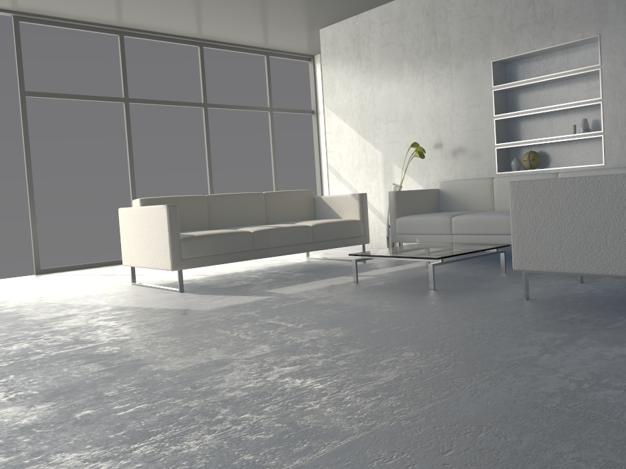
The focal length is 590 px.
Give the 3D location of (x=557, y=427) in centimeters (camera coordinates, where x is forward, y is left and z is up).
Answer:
(138, -57, -45)

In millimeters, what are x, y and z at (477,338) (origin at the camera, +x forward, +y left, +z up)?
(2235, -624, -397)

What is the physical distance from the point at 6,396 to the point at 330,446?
3.82 feet

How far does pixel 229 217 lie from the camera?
488 cm

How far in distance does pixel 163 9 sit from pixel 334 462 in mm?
5434

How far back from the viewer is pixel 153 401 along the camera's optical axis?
5.79 feet

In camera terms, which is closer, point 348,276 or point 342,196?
point 348,276

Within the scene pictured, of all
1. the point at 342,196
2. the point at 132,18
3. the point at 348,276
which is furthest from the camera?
the point at 132,18

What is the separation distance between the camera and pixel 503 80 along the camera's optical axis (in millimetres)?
5217

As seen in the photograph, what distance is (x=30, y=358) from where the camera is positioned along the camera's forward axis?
7.85ft

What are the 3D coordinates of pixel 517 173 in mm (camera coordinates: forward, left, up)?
(5016, -1755, 524)

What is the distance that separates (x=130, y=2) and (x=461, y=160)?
3.41 metres

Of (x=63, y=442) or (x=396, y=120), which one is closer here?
(x=63, y=442)

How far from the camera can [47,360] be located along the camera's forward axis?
2353 mm

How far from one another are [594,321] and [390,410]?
4.11 feet

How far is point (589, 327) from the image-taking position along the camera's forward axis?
2.29 m

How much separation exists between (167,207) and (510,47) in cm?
317

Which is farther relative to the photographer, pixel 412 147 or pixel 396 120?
pixel 396 120

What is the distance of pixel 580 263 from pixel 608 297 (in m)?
0.38

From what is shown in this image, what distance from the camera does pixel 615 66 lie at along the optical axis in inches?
171

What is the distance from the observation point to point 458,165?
547 centimetres

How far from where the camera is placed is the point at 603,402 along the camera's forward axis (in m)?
1.51

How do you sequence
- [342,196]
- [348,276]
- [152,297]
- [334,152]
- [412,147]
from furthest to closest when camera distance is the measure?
[334,152], [412,147], [342,196], [348,276], [152,297]
